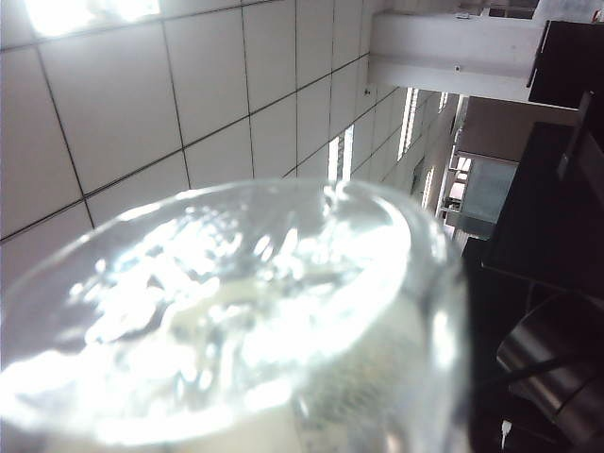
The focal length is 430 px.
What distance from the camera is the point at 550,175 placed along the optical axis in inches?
53.41

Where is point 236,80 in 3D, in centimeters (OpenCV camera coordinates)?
(-39.6, -79.0, 230.6)

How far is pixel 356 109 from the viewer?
12.015 ft

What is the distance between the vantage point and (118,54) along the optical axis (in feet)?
5.437

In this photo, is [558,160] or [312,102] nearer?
[558,160]

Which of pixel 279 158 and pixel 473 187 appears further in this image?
pixel 473 187

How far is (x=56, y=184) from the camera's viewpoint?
1.577m

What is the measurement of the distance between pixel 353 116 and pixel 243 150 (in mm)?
1454

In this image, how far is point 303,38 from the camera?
8.892ft

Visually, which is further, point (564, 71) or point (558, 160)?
point (564, 71)

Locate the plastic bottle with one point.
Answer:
(236,310)

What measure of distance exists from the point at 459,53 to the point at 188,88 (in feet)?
7.502

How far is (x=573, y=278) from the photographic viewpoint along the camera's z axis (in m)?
1.151

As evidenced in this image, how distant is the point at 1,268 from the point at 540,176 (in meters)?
1.832

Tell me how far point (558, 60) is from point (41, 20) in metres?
2.309

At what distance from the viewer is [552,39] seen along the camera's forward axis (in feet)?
7.209

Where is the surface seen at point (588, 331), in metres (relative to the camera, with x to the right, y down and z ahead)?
(0.137, 0.051, 0.212)

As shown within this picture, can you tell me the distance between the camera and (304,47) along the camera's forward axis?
2.752 meters
